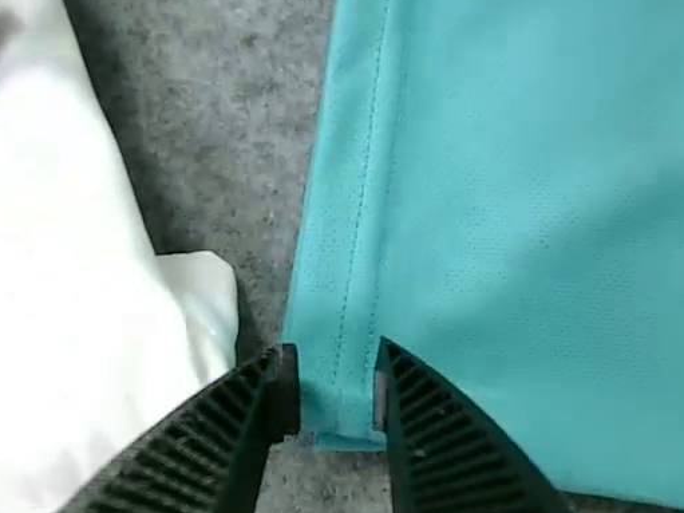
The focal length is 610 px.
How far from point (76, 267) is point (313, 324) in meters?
0.051

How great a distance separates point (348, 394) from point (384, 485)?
0.028 m

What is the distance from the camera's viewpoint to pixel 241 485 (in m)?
0.097

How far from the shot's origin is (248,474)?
0.330ft

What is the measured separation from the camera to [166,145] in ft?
0.505

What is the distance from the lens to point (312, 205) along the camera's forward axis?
0.141m

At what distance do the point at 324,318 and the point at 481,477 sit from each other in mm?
57

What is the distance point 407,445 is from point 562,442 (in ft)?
0.187

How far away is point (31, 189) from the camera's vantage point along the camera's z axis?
0.394ft

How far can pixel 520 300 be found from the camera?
141 millimetres

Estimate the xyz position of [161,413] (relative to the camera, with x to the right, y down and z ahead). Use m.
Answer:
(-0.033, 0.028, 0.110)

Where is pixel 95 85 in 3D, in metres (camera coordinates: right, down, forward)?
(-0.063, -0.044, 0.155)

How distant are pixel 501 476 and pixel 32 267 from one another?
92 millimetres

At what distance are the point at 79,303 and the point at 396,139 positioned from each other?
0.080 metres

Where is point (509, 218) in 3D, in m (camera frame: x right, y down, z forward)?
(0.039, -0.009, 0.144)

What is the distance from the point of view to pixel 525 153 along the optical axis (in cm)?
14.7

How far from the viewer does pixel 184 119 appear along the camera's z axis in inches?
6.09

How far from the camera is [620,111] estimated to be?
148mm
